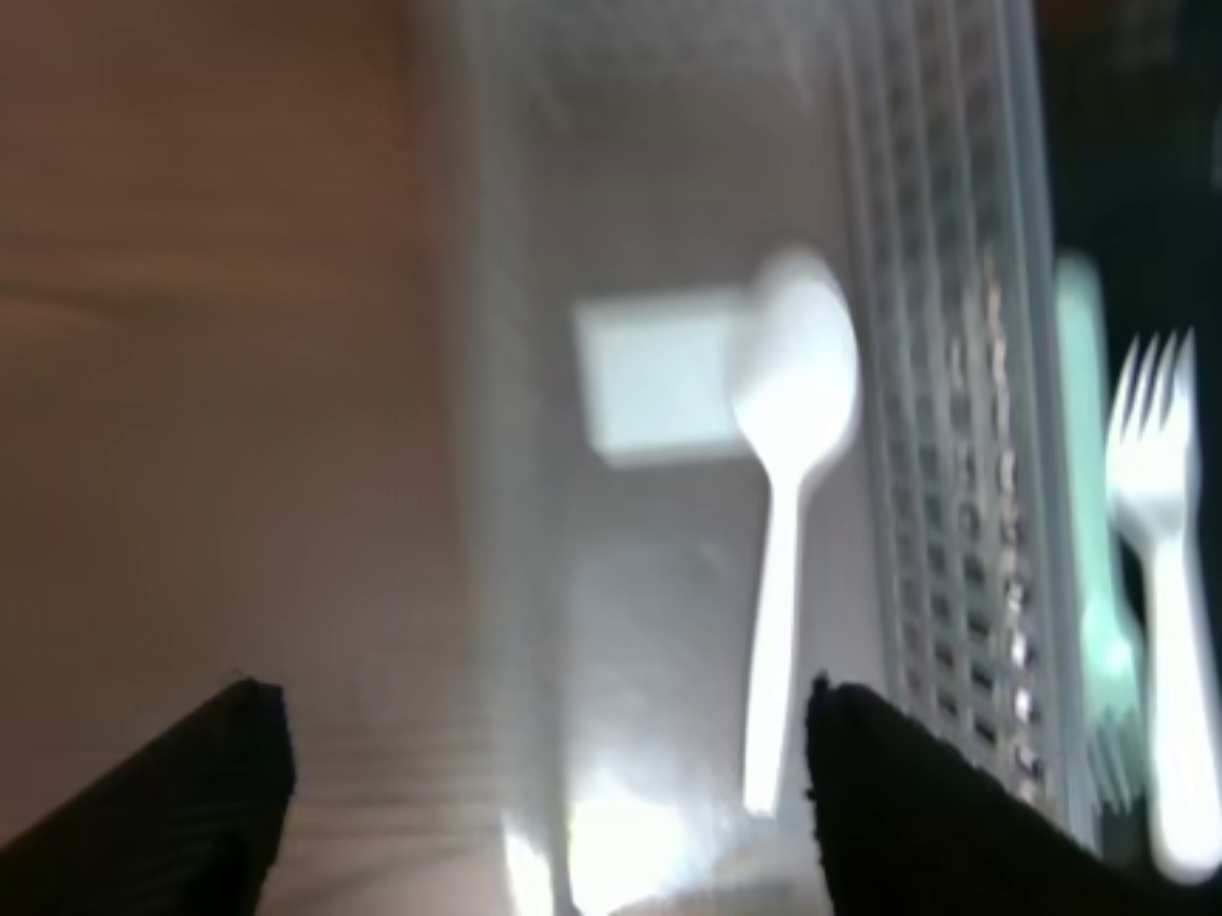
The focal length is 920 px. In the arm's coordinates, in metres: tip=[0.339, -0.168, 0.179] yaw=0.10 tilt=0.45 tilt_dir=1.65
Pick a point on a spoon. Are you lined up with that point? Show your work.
Spoon: pixel (798, 344)
Where the gripper would land: (526, 511)
Gap right in the picture ≈ 0.084 m
Gap up in the picture ≈ 0.052 m
Picture right, in the arm's axes = (cos(yaw), sin(yaw)) = (cos(0.10), sin(0.10)) = (0.995, 0.100)
Picture up, in the arm's axes = (-sin(yaw), cos(yaw)) = (-0.100, 0.995)
Move = gap right × picture right + gap up × picture up = 0.084 × (0.995, 0.100) + 0.052 × (-0.100, 0.995) = (0.078, 0.060) m
Target = tip + move = (0.339, -0.168) + (0.078, 0.060) = (0.417, -0.108) m
Distance to move = √(0.078² + 0.060²) = 0.098 m
Lined up (within 0.02 m)? 0.098 ≥ 0.02, so no
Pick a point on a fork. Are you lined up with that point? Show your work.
Fork: pixel (1149, 458)
Where the gripper would land: (526, 511)
Gap right in the picture ≈ 0.191 m
Gap up in the picture ≈ 0.018 m
Picture right, in the arm's axes = (cos(yaw), sin(yaw)) = (cos(0.10), sin(0.10)) = (0.995, 0.100)
Picture up, in the arm's axes = (-sin(yaw), cos(yaw)) = (-0.100, 0.995)
Move = gap right × picture right + gap up × picture up = 0.191 × (0.995, 0.100) + 0.018 × (-0.100, 0.995) = (0.188, 0.037) m
Target = tip + move = (0.339, -0.168) + (0.188, 0.037) = (0.527, -0.131) m
Distance to move = √(0.188² + 0.037²) = 0.192 m
Lined up (within 0.02 m)? 0.192 ≥ 0.02, so no
